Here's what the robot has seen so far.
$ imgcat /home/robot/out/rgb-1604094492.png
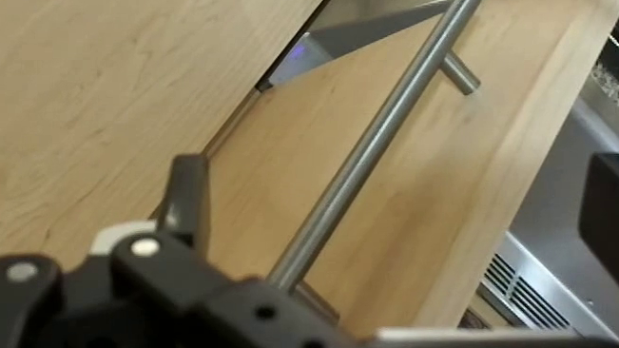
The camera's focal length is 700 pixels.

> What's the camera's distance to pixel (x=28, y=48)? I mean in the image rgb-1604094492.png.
~0.537 meters.
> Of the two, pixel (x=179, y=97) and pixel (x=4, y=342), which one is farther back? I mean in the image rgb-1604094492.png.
Pixel (x=179, y=97).
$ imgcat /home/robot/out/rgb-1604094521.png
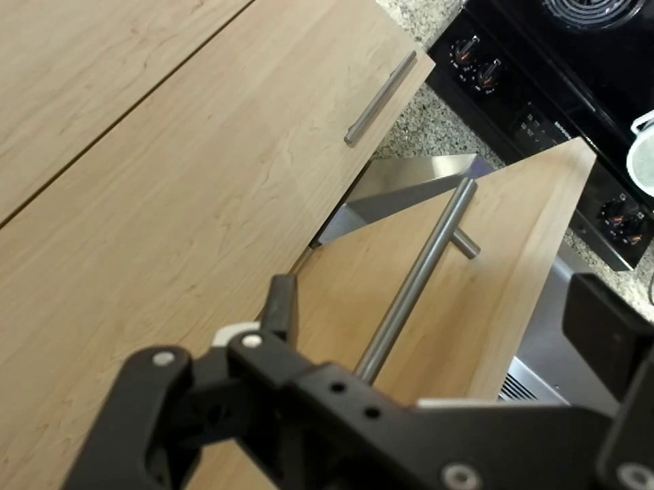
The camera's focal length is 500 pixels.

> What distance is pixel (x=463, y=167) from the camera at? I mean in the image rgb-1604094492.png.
~0.287 meters.
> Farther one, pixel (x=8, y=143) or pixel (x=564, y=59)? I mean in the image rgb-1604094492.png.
Pixel (x=8, y=143).
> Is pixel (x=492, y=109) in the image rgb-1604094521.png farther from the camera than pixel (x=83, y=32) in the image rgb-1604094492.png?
Yes.
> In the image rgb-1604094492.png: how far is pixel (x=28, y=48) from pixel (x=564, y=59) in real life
~0.412 meters.
